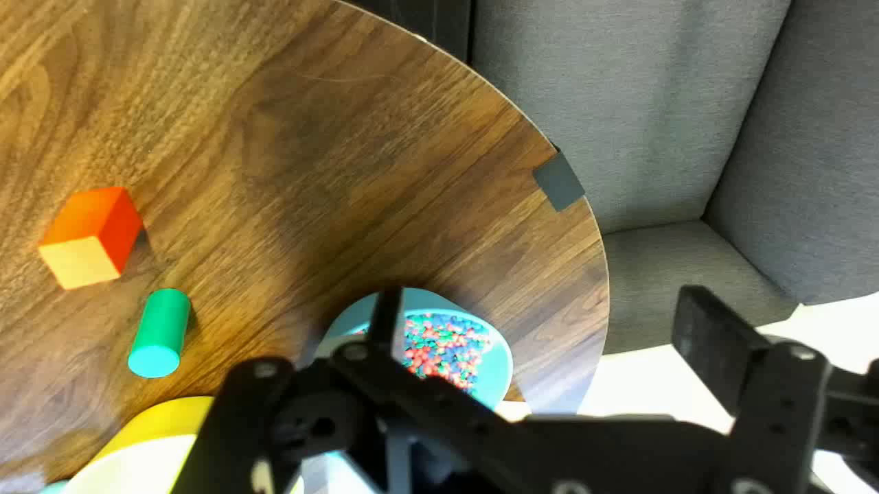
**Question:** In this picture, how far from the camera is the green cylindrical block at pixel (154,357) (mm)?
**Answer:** Approximately 325 mm.

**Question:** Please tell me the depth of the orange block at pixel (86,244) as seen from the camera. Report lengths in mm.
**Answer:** It's roughly 272 mm from the lens.

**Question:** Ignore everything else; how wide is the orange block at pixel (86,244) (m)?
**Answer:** I'd say 0.062 m.

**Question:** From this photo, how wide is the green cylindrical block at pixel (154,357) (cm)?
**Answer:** Close to 3.0 cm.

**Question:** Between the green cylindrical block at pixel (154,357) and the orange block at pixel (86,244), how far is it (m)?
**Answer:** Straight line: 0.090 m.

